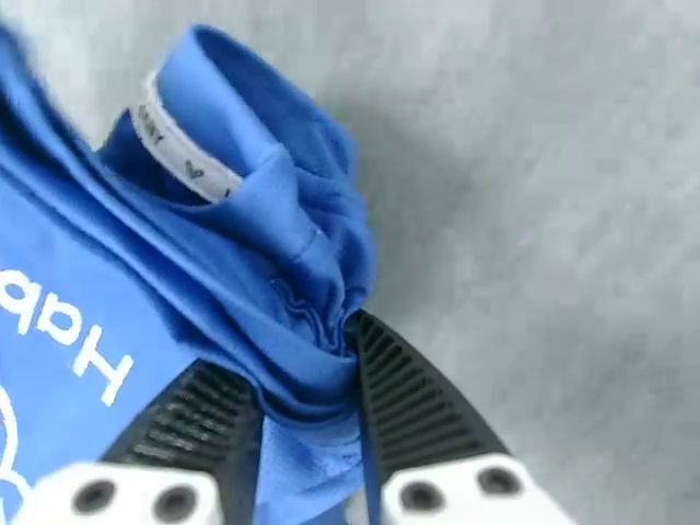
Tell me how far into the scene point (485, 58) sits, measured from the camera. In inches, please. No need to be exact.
6 inches.
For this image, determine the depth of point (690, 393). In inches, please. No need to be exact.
6 inches.
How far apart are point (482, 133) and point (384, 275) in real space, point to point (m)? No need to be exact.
0.06 metres.
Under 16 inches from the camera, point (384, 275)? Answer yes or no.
Yes.
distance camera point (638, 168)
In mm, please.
157 millimetres.
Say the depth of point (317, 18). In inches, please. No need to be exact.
7 inches.
